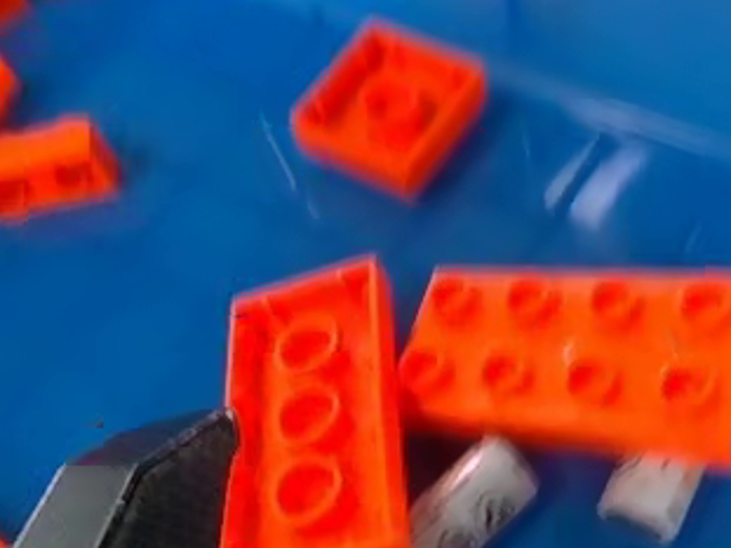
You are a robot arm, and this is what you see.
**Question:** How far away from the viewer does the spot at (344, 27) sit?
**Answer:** Maybe 224 millimetres.

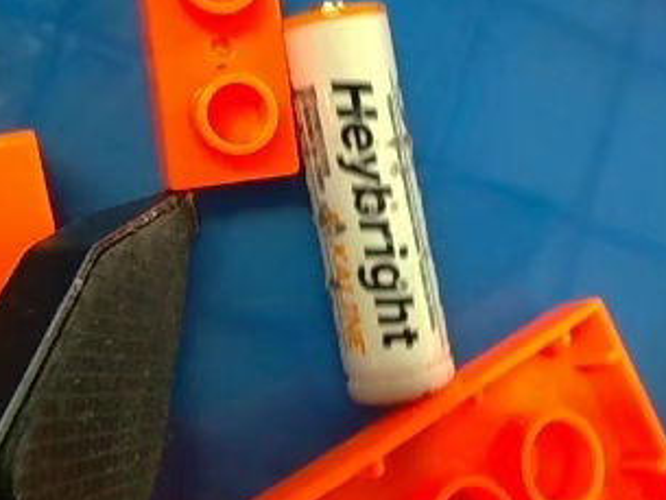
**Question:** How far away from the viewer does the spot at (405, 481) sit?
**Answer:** Maybe 108 millimetres.

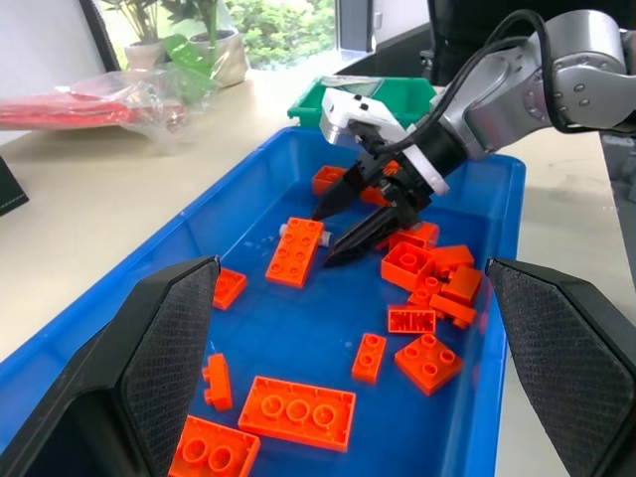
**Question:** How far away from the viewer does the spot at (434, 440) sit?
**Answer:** Maybe 203 millimetres.

